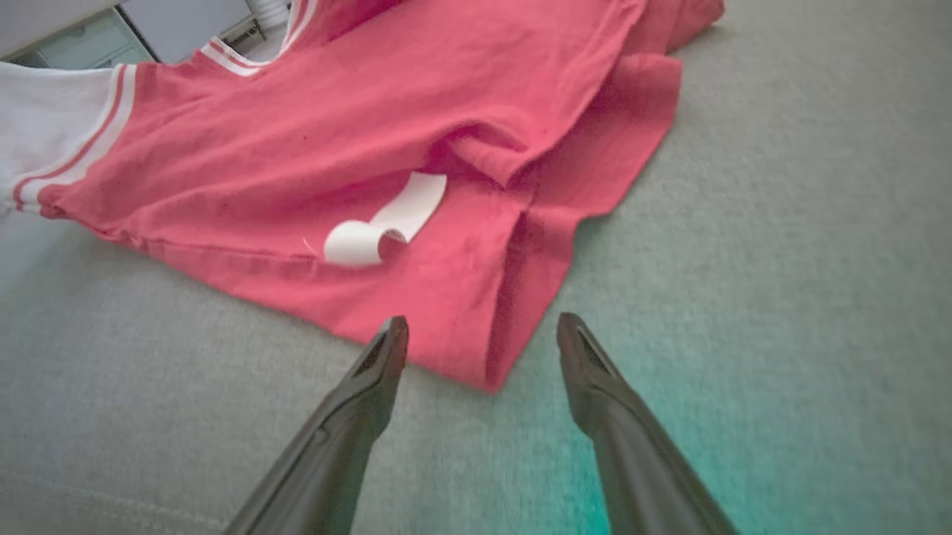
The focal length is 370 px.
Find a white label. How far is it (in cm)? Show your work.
Location: (387, 222)
Edge pixels: (331, 263), (446, 183)
Size in the image = sqrt((446 - 331)**2 + (263 - 183)**2) = 140 px
Physical size ~ 5.6 cm
Distance = focal length * physical size / size in the image = 370 * 5.6 / 140 = 14.8 cm
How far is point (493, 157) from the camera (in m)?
0.135
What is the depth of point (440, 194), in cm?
15.0
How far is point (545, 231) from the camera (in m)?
0.125
